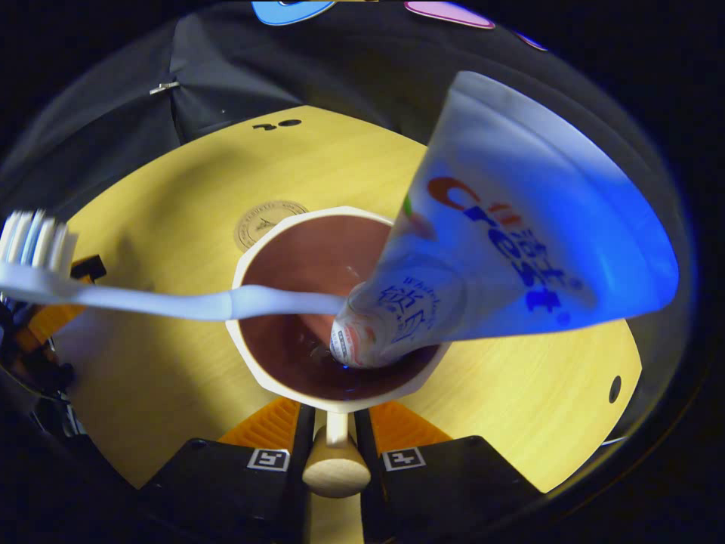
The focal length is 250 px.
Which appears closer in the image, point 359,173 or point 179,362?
point 179,362

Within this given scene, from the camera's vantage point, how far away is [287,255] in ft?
0.37

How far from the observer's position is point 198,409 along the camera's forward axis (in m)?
0.14

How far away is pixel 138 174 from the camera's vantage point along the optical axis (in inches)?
14.93

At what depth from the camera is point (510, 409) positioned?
0.500 ft

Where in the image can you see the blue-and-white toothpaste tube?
[511, 248]

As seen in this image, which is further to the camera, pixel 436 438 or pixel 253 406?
pixel 253 406

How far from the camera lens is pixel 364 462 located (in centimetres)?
6.2

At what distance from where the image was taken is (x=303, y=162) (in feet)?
1.12

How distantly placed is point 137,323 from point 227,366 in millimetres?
138

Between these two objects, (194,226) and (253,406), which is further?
(194,226)

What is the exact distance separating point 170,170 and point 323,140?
35.0cm

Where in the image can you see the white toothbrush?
(149, 302)

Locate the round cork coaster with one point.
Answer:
(260, 221)

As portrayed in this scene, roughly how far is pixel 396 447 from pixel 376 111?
58.1 cm

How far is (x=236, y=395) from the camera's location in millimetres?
152

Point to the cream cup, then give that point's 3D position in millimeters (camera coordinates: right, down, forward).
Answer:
[269,378], at (-33, 44, 77)

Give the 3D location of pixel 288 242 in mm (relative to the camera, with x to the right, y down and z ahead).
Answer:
(-34, -16, 108)

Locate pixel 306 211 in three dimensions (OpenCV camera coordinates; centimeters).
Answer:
(-6.3, -8.1, 27.1)

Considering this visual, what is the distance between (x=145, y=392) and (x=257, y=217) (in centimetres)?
25.9

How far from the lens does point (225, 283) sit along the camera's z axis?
0.21 m
